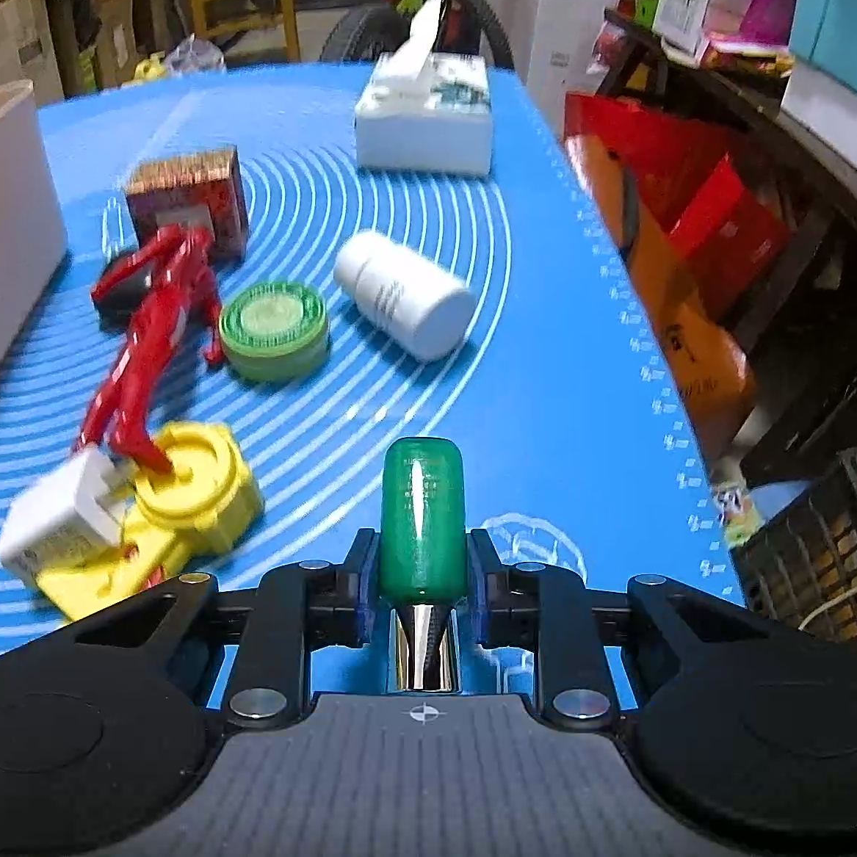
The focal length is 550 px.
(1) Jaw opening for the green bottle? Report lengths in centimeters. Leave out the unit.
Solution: 2.0
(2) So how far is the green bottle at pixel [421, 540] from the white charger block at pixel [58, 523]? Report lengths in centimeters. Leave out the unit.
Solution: 11.5
